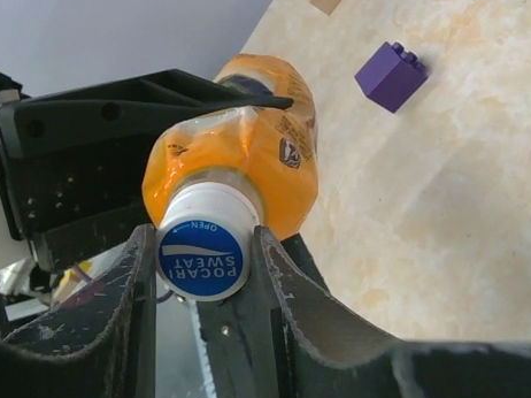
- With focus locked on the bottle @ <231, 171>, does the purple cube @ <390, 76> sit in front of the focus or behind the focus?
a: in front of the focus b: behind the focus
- b: behind the focus
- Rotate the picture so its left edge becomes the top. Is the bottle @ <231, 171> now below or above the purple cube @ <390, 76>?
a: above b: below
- a: above
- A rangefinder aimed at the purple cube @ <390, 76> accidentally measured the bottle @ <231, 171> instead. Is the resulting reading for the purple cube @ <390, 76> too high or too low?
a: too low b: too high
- a: too low
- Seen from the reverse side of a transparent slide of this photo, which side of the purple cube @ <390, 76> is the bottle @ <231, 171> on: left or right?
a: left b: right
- b: right
